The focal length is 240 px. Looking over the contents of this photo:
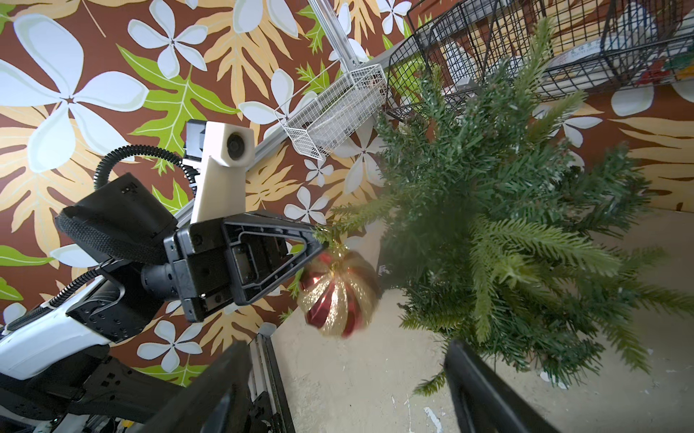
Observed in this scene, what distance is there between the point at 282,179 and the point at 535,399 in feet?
2.243

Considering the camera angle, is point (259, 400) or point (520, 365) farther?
point (259, 400)

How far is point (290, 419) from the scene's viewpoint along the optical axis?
0.514 m

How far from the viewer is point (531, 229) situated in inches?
6.71

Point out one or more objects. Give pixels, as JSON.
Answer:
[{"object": "ribbed black cable hose", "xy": [142, 148]}]

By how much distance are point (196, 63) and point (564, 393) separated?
0.886m

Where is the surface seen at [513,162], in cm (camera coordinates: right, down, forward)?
(12.7, -3.8, 18.3)

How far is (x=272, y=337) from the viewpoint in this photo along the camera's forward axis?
73.5cm

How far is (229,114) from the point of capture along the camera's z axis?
627 mm

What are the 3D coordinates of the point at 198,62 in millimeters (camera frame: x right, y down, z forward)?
(-350, -342, 579)

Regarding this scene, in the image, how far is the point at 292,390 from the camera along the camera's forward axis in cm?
56.1

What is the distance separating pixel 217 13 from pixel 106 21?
217mm

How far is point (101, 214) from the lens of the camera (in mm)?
195

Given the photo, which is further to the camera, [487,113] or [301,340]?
[301,340]

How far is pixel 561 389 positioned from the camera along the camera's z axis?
0.321 m

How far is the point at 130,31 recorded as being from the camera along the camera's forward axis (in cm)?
51.5

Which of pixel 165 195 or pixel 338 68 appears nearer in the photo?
pixel 165 195
